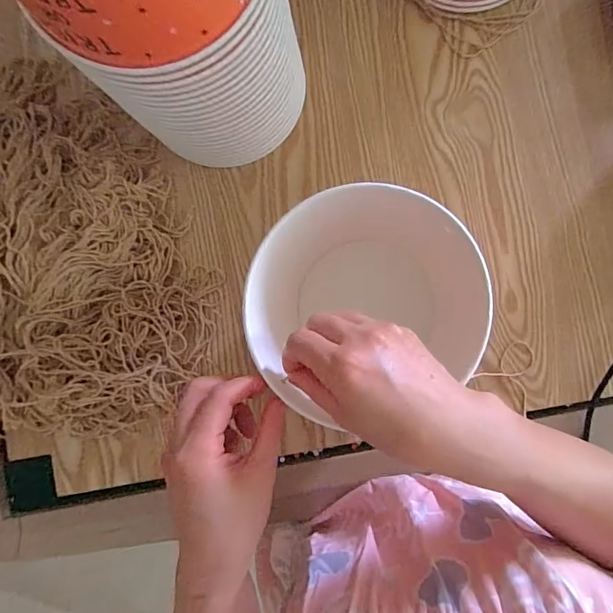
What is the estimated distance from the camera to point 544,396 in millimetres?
383

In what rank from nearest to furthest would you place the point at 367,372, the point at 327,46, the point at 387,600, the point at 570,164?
the point at 367,372 < the point at 387,600 < the point at 570,164 < the point at 327,46

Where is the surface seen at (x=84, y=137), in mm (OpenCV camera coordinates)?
(-209, -164, 432)

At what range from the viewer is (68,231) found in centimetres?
40.4

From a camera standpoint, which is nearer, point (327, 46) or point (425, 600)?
point (425, 600)

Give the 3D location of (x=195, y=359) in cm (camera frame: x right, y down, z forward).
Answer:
(-10.2, 4.9, 42.5)

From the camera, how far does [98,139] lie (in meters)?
0.434

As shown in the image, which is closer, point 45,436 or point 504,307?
point 504,307

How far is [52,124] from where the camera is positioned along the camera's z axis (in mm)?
433

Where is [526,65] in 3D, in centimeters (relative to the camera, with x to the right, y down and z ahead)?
(22.2, -24.2, 39.2)

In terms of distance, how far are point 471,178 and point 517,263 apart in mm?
95

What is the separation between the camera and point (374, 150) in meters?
0.411

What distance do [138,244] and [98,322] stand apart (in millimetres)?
79

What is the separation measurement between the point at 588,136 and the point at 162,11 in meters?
0.382

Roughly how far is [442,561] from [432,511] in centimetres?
4.9

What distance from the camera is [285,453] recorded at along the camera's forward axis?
0.424 m

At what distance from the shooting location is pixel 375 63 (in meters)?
0.414

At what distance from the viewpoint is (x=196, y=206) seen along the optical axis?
43.4 cm

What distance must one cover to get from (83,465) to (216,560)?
0.804 feet

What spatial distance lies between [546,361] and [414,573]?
0.729 feet

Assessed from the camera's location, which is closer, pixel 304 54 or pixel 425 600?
pixel 425 600

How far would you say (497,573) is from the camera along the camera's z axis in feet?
0.866

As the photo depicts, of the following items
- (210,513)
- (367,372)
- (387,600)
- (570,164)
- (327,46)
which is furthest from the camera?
(327,46)
